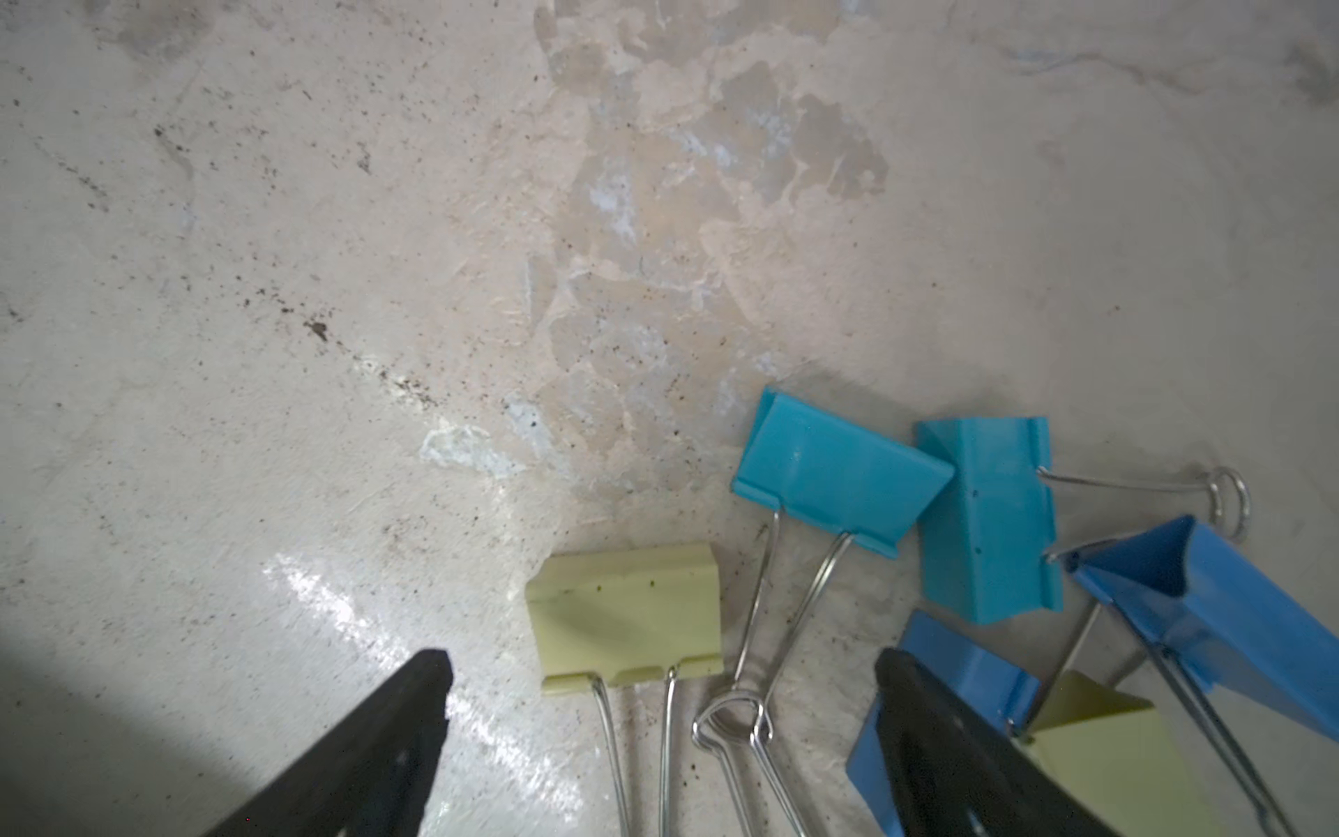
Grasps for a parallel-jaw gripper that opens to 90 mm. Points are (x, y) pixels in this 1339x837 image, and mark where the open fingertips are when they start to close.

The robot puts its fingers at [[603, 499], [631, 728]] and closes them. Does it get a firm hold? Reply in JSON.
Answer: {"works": true}

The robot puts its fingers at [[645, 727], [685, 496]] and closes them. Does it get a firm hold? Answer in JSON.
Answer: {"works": true}

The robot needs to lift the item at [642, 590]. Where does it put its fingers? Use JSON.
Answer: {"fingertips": [[623, 511], [639, 716]]}

